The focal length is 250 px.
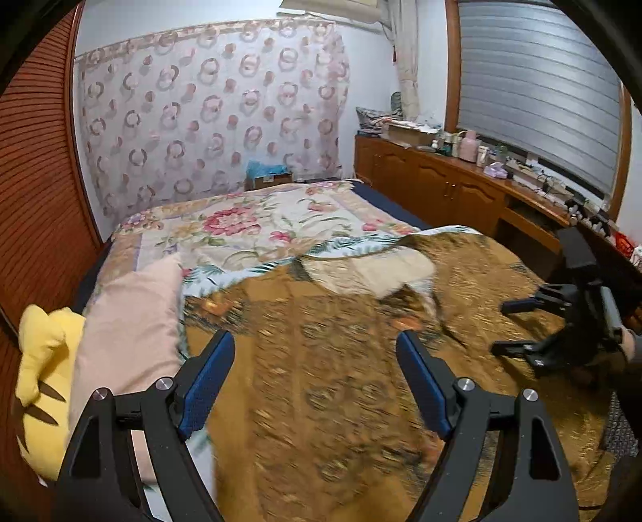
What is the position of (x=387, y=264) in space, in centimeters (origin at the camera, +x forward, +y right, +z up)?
(34.9, 9.5, -0.4)

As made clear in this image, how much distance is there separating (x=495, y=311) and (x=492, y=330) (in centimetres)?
4.0

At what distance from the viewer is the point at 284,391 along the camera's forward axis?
7.36 inches

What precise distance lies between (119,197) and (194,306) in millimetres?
1971

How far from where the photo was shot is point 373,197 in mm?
1352

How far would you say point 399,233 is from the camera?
996mm

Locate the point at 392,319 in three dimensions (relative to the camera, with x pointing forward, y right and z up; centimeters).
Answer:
(26.1, 7.9, -6.3)

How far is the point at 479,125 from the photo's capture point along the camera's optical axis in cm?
142.6

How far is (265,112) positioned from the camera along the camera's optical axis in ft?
5.57

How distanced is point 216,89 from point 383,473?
6.939ft

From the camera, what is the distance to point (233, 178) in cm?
186.2

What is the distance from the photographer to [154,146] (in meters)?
1.43

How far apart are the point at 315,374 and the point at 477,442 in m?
0.17

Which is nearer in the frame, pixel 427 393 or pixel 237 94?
pixel 427 393

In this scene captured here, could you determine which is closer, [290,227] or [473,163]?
[290,227]

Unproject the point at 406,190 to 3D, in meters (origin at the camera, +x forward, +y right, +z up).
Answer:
(1.787, 0.654, 0.541)

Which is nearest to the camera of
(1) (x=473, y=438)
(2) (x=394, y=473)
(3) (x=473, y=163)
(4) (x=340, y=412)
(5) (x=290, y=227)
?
(1) (x=473, y=438)

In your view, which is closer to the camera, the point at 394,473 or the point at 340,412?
the point at 394,473

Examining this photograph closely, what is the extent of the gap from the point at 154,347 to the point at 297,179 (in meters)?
2.06

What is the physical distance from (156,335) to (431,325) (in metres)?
0.29

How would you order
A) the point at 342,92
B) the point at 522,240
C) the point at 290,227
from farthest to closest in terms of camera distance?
1. the point at 342,92
2. the point at 522,240
3. the point at 290,227

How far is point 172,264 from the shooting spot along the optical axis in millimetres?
283

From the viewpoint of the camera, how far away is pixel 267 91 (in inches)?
63.03
